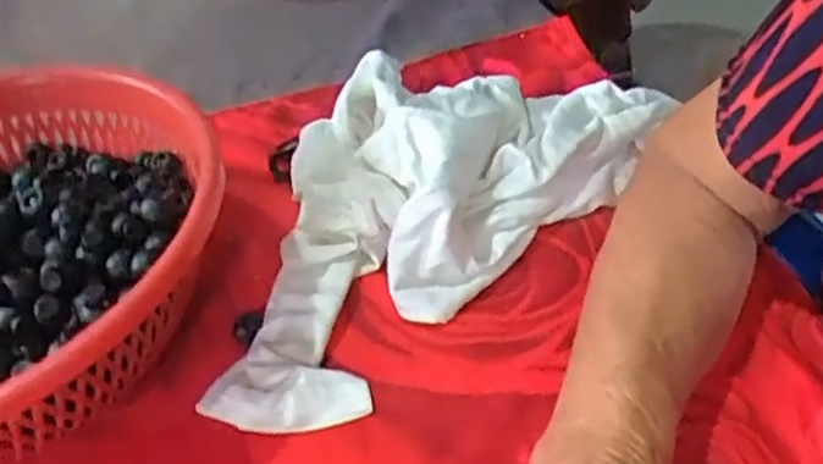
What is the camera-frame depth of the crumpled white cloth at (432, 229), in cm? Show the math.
Edge pixels: (214, 420), (610, 81)
Physical size across the line of sight: about 29.9 cm
Size in the image = sqrt((610 - 214)^2 + (420 - 81)^2) = 521 px
Focal length: about 750 px
Depth = focal length * physical size / size in the image = 750 * 29.9 / 521 = 43.0 cm
